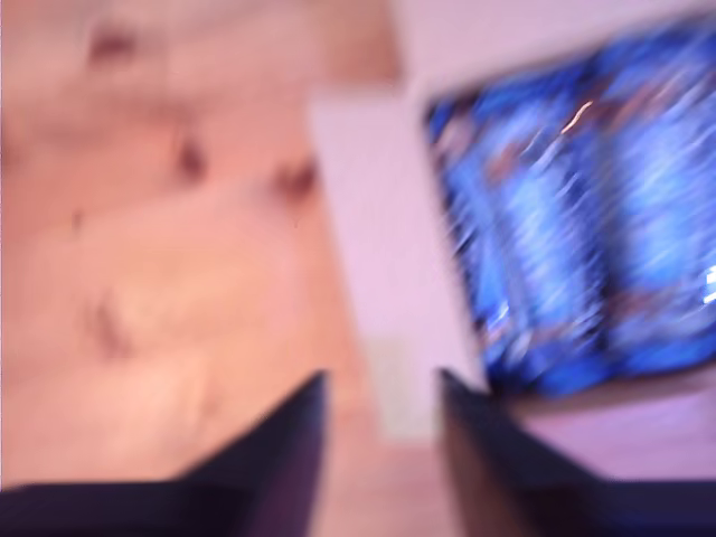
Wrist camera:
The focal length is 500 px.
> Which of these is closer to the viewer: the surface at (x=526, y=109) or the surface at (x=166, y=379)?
the surface at (x=526, y=109)
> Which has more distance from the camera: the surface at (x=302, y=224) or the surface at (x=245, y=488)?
the surface at (x=302, y=224)
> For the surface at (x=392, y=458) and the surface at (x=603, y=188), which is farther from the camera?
the surface at (x=392, y=458)
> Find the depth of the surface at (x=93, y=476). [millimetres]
341 millimetres
